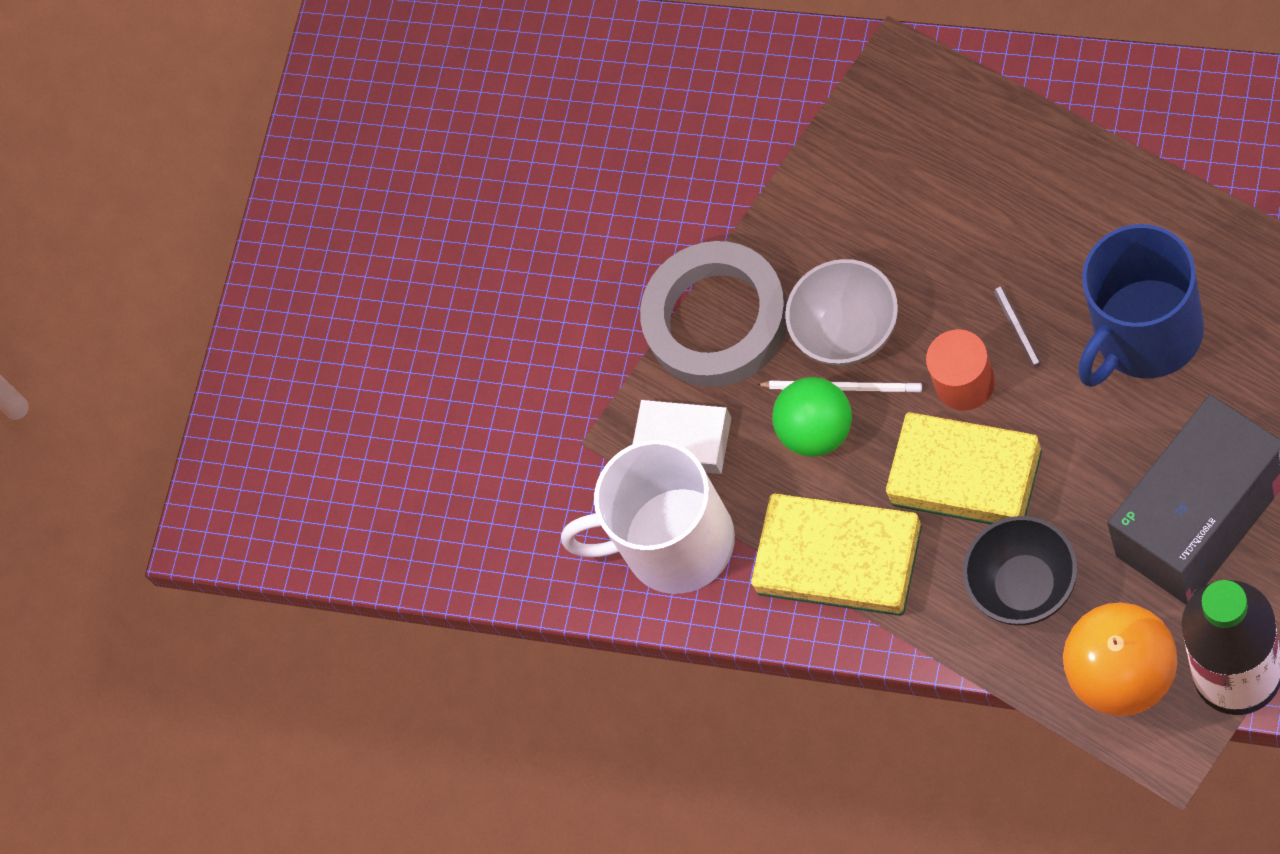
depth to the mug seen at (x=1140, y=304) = 2.52m.
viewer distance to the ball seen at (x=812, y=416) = 2.49m.
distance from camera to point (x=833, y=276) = 2.57m.
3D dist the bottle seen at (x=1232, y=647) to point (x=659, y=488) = 0.48m.
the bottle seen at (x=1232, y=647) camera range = 2.28m.
